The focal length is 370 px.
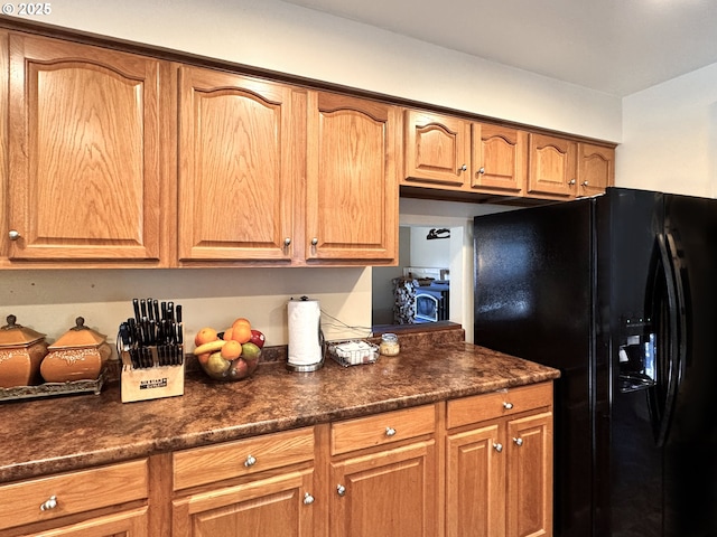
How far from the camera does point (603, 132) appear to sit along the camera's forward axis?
2.34 meters

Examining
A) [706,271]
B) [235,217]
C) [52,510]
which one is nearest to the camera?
[52,510]

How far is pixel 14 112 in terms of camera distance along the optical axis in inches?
46.2

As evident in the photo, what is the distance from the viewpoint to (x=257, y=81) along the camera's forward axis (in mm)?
1470

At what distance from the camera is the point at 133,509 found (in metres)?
1.03

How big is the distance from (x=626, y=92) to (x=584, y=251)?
1.48 m

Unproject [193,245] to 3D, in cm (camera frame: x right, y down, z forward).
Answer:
(-62, -9, 139)

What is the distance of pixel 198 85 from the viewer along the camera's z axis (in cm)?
138

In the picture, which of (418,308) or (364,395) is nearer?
(364,395)

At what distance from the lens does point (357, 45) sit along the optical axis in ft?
5.41

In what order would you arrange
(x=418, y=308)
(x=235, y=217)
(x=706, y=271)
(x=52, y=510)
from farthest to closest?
(x=418, y=308) > (x=706, y=271) > (x=235, y=217) > (x=52, y=510)

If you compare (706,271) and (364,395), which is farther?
(706,271)

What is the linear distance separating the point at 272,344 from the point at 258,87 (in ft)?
3.71

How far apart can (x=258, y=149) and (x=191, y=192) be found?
307mm

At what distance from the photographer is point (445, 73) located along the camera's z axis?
6.06 ft

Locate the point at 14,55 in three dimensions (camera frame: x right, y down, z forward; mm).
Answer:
(-1086, -673, 1171)

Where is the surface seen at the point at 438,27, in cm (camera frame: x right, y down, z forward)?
(37, -110, 170)

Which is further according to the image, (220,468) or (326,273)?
(326,273)

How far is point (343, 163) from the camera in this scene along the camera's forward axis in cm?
161

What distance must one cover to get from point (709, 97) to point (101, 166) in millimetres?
3012

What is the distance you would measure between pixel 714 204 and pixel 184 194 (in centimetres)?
236

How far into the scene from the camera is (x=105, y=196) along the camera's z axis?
1.28 m

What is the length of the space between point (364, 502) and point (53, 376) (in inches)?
46.6
